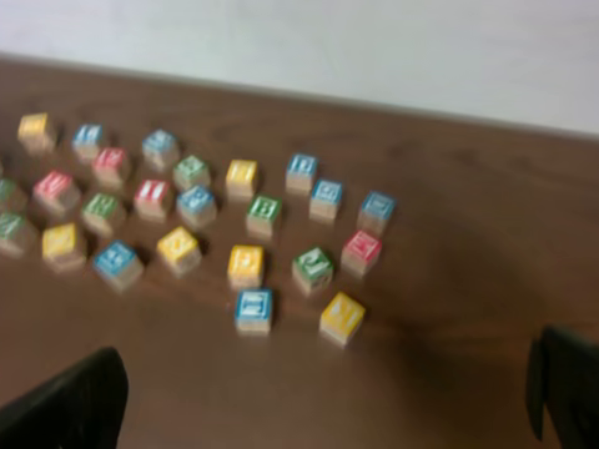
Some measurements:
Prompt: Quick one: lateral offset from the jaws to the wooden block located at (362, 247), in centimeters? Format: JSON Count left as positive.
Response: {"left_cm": -4.3}

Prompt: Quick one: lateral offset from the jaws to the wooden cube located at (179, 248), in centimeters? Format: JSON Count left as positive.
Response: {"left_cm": 14.2}

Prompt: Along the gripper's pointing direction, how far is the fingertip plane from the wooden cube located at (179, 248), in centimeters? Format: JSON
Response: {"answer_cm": 28.6}

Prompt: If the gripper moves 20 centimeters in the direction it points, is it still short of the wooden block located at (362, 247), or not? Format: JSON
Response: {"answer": true}

